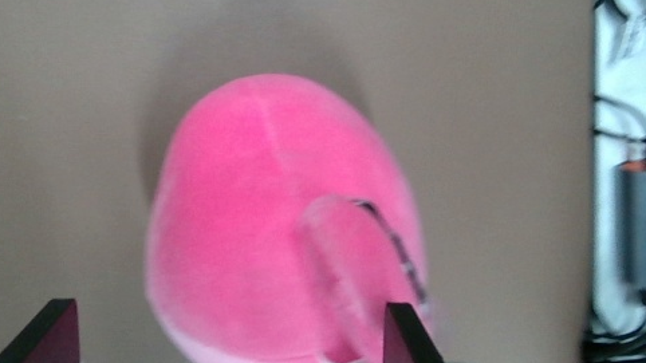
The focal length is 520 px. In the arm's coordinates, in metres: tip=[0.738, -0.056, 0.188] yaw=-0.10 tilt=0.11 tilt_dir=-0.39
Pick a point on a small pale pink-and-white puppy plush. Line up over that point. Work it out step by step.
Small pale pink-and-white puppy plush: pixel (275, 265)
Going straight down, the gripper lands at: (228, 281)
Error right in the picture ~ 0.018 m
Error up in the picture ~ 0.009 m
Picture right, in the arm's axes = (cos(yaw), sin(yaw)) = (cos(-0.10), sin(-0.10)) = (0.995, -0.100)
Picture up, in the arm's axes = (-sin(yaw), cos(yaw)) = (0.100, 0.995)
Move = error right * picture right + error up * picture up = 0.018 * (0.995, -0.100) + 0.009 * (0.100, 0.995) = (0.019, 0.007) m
Target = tip + move = (0.738, -0.056) + (0.019, 0.007) = (0.757, -0.049) m
Distance to move = sqrt(0.019**2 + 0.007**2) = 0.02025 m
Lined up before the move (within 0.02 m)? 0.02025 >= 0.02, so no
